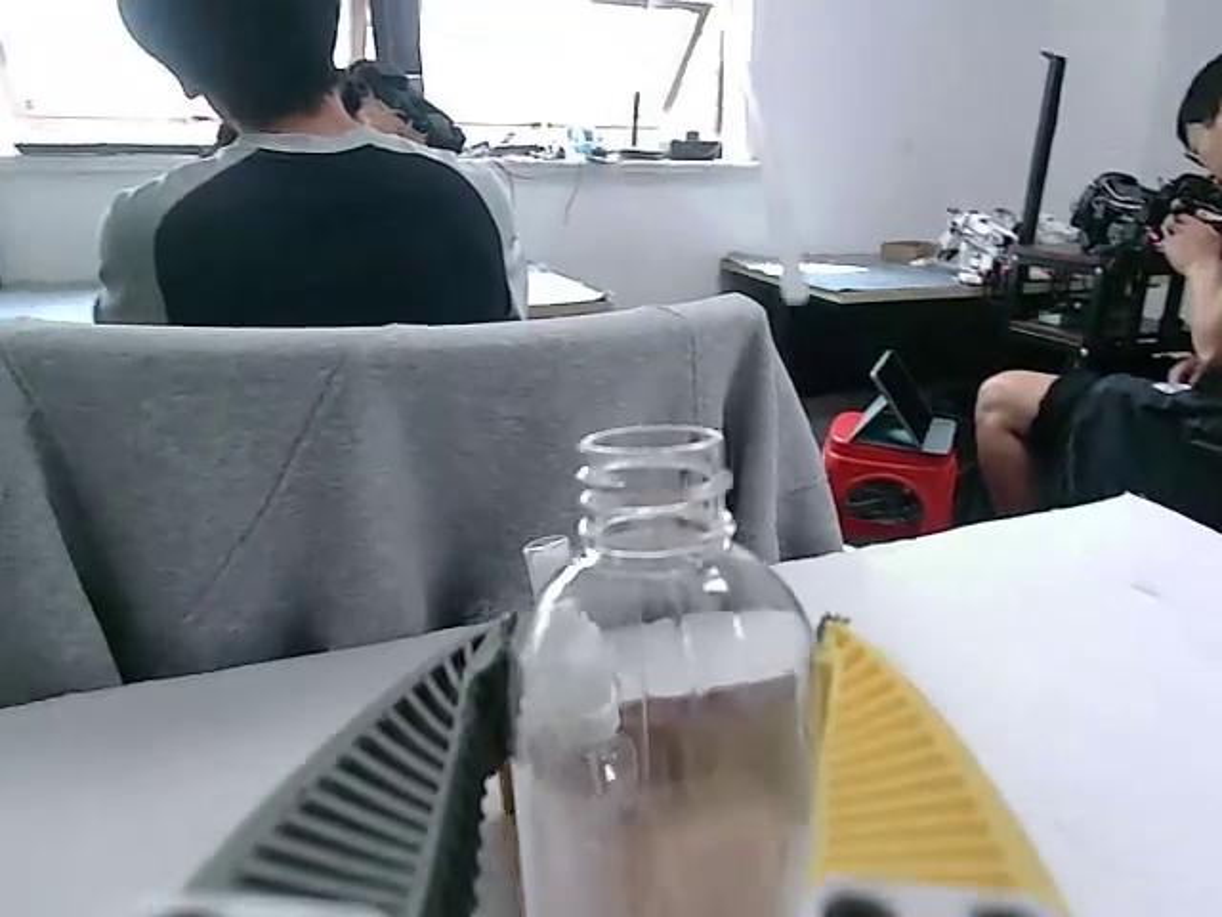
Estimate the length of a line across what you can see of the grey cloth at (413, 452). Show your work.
Physical span ≈ 18.7 cm
Opposite edges: (409, 329), (420, 630)
Span in pixels = √((420 − 409)² + (630 − 329)²) = 301 px
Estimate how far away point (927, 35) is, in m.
2.315
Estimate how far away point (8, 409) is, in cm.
42.3
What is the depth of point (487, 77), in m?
2.408
